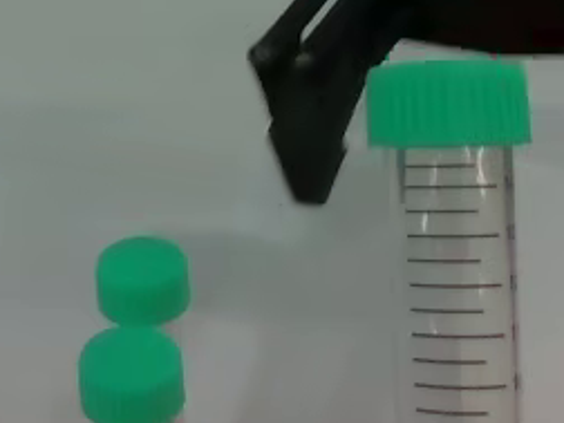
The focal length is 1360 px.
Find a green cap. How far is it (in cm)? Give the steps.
Location: (130, 365)
Endpoints: (79, 380), (182, 380)
Size in pixels = 182 − 79 = 103 px
True size ≈ 2.0 cm
Depth = focal length × true size ÷ size in pixels = 1360 × 2.0 ÷ 103 = 26.4 cm
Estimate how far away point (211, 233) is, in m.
0.536
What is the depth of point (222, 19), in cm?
73.5
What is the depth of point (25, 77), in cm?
67.2
